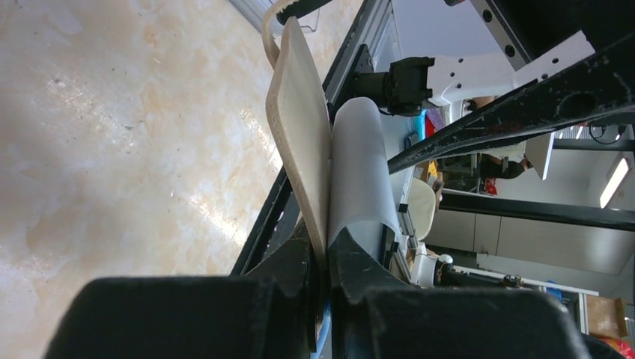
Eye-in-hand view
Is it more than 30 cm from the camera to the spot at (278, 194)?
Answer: Yes
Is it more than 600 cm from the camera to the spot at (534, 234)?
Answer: No
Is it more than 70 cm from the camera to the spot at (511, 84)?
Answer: No
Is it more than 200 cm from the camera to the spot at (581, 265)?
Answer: Yes
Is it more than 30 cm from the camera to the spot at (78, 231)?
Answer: No
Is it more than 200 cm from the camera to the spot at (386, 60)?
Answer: No
